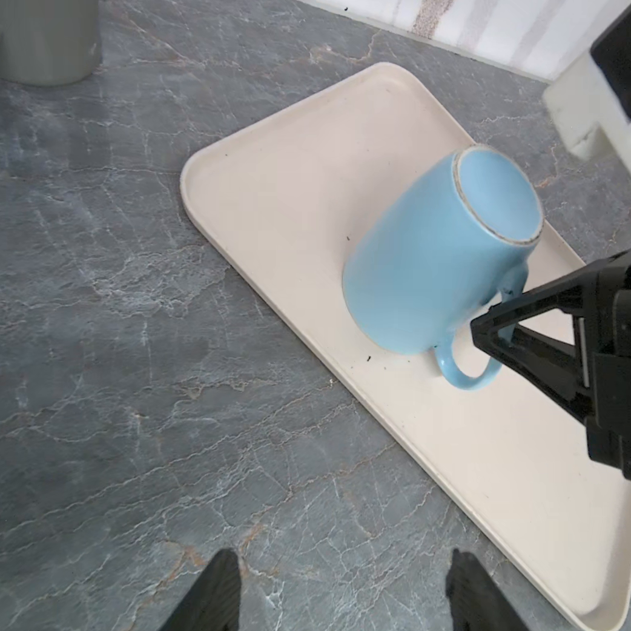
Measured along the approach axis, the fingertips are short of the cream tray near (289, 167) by 244 mm.
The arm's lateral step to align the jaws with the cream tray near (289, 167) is 38 mm to the left.
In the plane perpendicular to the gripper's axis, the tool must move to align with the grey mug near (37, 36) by 161 mm to the left and 124 mm up.
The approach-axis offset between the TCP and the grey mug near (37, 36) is 195 mm.
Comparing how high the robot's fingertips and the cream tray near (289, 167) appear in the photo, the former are lower.
